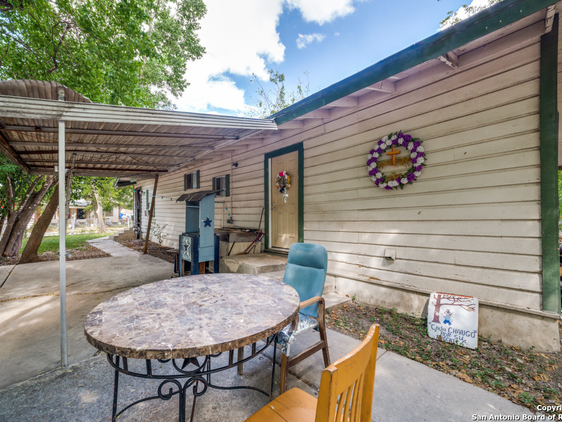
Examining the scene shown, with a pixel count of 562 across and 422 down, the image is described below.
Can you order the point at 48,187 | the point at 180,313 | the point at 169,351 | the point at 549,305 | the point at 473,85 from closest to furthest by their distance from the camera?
1. the point at 169,351
2. the point at 180,313
3. the point at 549,305
4. the point at 473,85
5. the point at 48,187

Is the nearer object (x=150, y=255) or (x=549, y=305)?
(x=549, y=305)

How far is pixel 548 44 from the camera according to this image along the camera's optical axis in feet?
7.31

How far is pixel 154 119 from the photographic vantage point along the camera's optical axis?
8.31ft

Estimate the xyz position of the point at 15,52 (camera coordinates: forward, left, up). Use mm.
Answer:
(5219, 5587, 3334)

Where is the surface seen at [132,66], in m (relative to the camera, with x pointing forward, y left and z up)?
(5.78, 3.47, 3.38)

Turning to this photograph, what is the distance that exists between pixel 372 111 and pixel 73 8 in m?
6.51

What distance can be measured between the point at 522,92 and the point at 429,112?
0.81 metres

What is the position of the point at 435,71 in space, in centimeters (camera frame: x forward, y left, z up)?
(290, -183, 165)

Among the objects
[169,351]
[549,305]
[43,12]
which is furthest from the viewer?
[43,12]

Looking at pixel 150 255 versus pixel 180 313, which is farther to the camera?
pixel 150 255

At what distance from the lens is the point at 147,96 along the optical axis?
8.17m

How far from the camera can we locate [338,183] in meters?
3.92

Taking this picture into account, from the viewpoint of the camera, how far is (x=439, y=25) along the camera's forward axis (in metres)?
10.1

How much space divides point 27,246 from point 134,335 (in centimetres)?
811

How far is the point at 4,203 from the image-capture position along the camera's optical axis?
693cm

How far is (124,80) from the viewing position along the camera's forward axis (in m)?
5.83

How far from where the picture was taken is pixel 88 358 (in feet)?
7.38

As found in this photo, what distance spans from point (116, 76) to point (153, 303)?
6.39 m

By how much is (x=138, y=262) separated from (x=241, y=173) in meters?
3.54

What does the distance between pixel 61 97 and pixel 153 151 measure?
192 cm

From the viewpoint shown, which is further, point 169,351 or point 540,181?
point 540,181

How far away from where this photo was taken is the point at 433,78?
2.93 m
